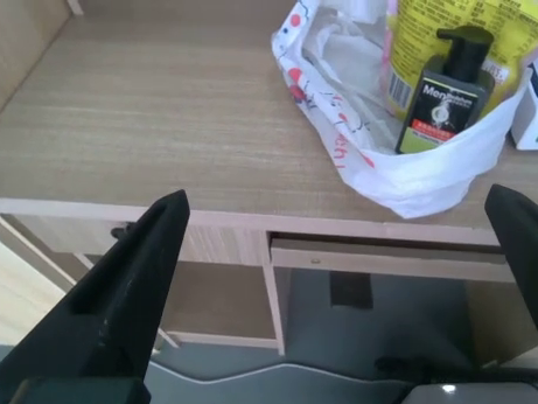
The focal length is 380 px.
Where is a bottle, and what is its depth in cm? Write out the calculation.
Pixel: (456, 85)
Endpoints: (419, 82), (483, 106)
Size in the image = √((483 − 419)² + (106 − 82)²) = 68 px
Real size ≈ 6.0 cm
Depth = focal length × real size / size in the image = 380 × 6.0 / 68 = 33.5 cm
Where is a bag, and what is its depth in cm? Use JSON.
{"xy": [329, 39], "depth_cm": 51.5}
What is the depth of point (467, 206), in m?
0.384
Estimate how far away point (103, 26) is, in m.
0.533
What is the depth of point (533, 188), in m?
0.398
